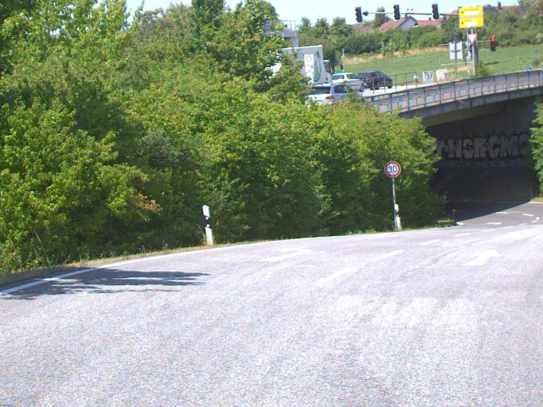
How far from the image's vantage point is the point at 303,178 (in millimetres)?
39865

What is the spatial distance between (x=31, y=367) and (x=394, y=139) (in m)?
45.1

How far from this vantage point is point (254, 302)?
15.8 metres

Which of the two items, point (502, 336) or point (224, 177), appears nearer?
point (502, 336)

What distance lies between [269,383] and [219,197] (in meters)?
23.6

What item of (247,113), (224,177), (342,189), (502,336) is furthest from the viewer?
(342,189)

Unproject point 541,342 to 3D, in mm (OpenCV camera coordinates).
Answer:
(2335, 1196, 12831)

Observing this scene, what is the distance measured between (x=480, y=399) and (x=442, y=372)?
1.28 metres

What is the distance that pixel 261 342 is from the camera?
40.6 ft

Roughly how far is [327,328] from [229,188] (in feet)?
66.8

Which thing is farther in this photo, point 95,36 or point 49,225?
point 95,36

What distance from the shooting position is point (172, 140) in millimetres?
30402

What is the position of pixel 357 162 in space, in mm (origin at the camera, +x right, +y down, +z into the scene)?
(2823, -1345, 48722)

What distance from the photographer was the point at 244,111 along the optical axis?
3761 cm

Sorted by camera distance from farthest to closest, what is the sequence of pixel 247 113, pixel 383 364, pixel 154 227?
pixel 247 113 → pixel 154 227 → pixel 383 364

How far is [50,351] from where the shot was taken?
1139 centimetres

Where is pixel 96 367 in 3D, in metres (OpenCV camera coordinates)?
(-1.25, 1.17, 10.59)

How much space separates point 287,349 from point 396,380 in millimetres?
1701

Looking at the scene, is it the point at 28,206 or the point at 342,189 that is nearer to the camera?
the point at 28,206

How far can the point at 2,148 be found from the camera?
2519 cm

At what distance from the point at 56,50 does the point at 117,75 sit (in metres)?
4.69

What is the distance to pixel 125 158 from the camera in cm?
2787

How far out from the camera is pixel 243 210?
35.4 meters
